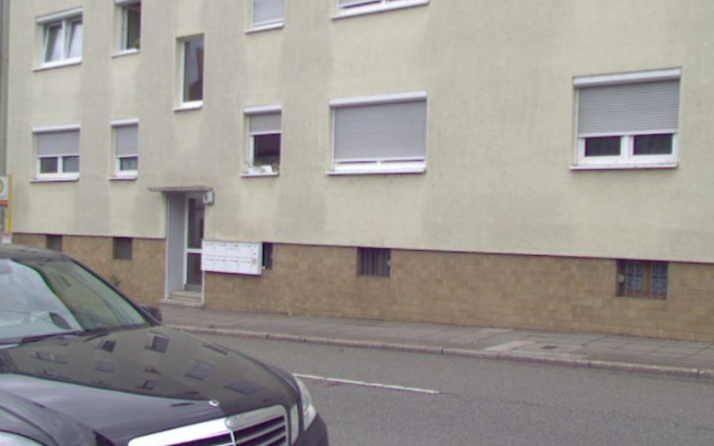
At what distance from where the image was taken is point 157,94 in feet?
63.6

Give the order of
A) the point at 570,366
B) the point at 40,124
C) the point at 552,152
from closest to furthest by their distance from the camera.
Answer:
the point at 570,366 → the point at 552,152 → the point at 40,124

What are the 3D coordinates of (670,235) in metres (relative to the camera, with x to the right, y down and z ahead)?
(4.49, 0.18, 12.30)

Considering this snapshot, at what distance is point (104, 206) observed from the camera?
20459mm

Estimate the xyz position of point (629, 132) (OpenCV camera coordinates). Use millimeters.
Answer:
(4085, -1314, 12848)

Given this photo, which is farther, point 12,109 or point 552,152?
point 12,109

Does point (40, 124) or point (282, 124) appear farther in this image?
point (40, 124)

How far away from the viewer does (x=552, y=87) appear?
13434 millimetres

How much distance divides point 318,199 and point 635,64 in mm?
6364

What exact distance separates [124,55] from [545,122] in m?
11.0

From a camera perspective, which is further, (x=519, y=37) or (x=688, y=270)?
(x=519, y=37)

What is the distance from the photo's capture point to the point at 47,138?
22375 millimetres

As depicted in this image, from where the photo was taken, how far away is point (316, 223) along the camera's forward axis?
643 inches

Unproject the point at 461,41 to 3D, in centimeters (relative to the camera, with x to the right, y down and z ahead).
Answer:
(177, -299, 1446)

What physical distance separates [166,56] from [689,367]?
13.3 m

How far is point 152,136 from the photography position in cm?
1946

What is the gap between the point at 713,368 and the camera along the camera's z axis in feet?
32.4

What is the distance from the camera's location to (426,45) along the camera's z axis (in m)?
14.9

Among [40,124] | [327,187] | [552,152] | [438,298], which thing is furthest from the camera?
[40,124]

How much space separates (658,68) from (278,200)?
768 centimetres

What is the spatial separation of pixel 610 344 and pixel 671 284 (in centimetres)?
123

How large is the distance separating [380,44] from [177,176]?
5964 mm

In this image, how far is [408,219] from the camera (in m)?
15.1
